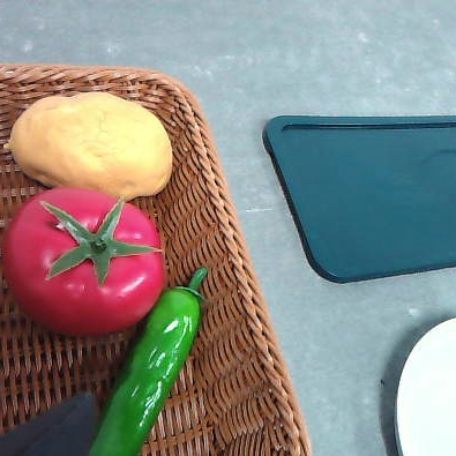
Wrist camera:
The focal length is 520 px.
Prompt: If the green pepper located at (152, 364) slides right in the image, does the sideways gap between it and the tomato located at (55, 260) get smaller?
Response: no

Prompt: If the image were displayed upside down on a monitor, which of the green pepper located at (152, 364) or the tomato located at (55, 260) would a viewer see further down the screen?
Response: the tomato

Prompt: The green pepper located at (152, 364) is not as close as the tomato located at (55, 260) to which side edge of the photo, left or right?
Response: left

